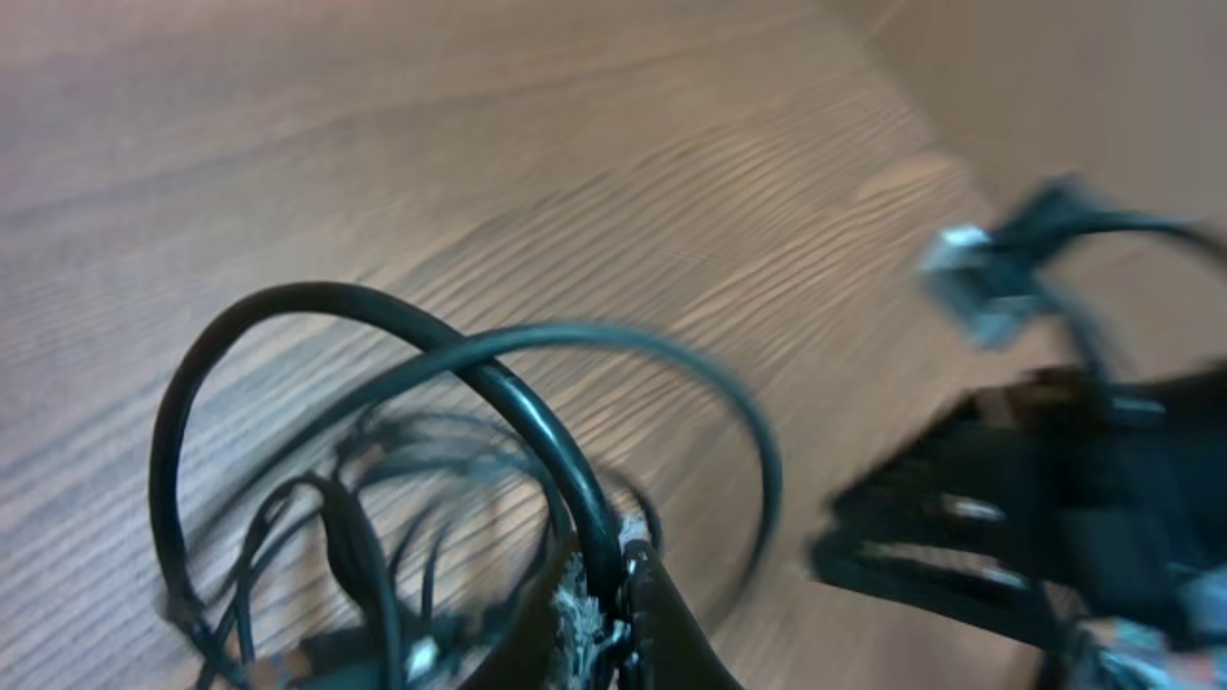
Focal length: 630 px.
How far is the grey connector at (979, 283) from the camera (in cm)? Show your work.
Real size ≈ 2.2 cm
Edges: (947, 312), (1003, 263)
Size in the image = √((1003 − 947)² + (312 − 263)²) = 74 px
Depth = focal length × real size ÷ size in the image = 630 × 2.2 ÷ 74 = 18.7 cm
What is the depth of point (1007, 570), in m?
0.19
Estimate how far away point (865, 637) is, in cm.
40.3
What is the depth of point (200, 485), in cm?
27.3
